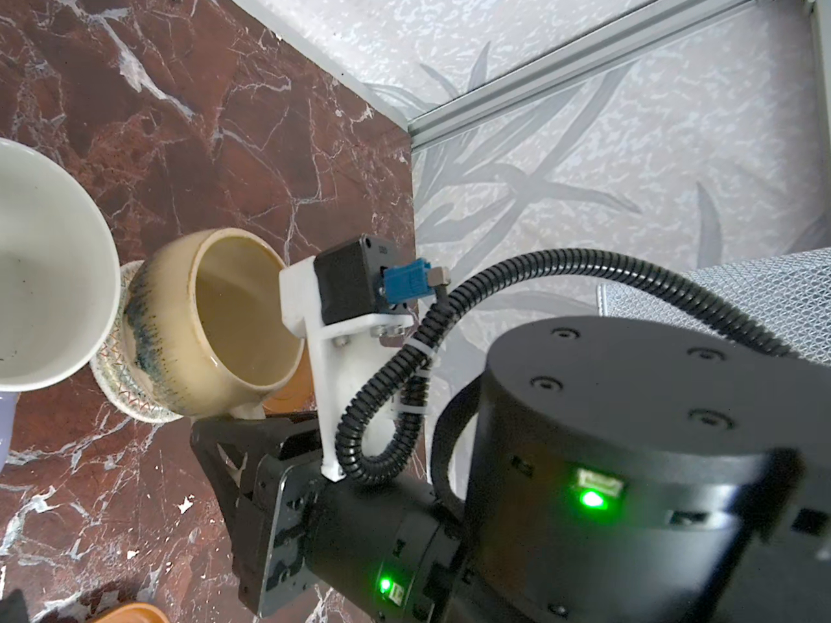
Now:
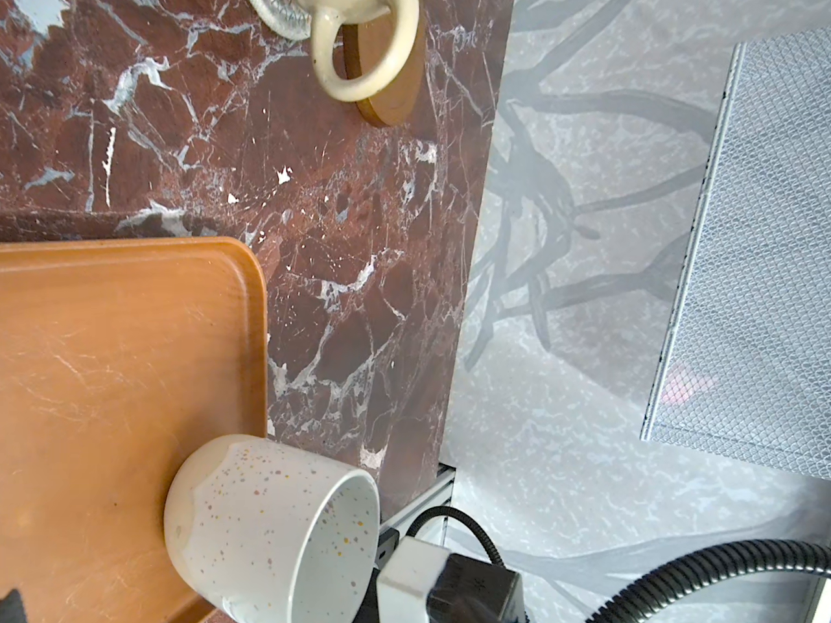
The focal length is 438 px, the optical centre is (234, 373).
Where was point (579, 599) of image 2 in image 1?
out of view
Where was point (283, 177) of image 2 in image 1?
[185, 506]
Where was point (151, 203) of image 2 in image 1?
[46, 604]
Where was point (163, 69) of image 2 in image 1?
[49, 496]
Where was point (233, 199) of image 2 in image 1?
[132, 553]
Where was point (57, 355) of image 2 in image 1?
out of view
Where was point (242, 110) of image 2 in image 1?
[133, 479]
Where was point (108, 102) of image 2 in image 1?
out of view
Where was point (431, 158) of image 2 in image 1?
hidden
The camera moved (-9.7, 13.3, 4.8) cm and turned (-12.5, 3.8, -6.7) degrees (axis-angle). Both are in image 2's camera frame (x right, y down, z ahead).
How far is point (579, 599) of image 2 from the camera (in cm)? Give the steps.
Same point in image 1: out of view, so can't triangulate
Depth by eye ≈ 59.0 cm
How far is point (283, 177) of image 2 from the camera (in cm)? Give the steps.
Same point in image 1: (185, 506)
Lens distortion: small, but non-square pixels can throw off triangulation
Depth by eye ≈ 28.5 cm
